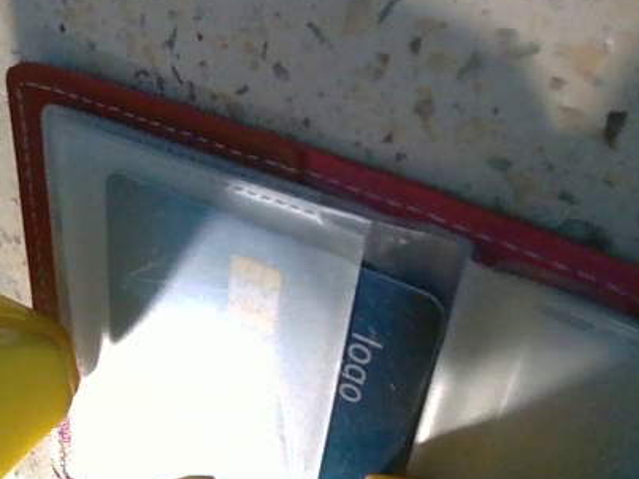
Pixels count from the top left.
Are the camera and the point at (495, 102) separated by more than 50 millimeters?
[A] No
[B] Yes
[B] Yes
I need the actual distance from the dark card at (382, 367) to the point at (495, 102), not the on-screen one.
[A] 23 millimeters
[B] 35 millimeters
[B] 35 millimeters
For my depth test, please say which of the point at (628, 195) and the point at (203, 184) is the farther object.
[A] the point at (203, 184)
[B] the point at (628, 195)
[A] the point at (203, 184)
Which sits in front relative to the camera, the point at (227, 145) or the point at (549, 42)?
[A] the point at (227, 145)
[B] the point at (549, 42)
[B] the point at (549, 42)
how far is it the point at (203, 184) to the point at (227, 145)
7 millimeters.
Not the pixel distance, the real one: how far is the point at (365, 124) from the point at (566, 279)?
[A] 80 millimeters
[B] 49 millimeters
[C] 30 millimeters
[C] 30 millimeters
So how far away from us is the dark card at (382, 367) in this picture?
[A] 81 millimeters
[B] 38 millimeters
[A] 81 millimeters
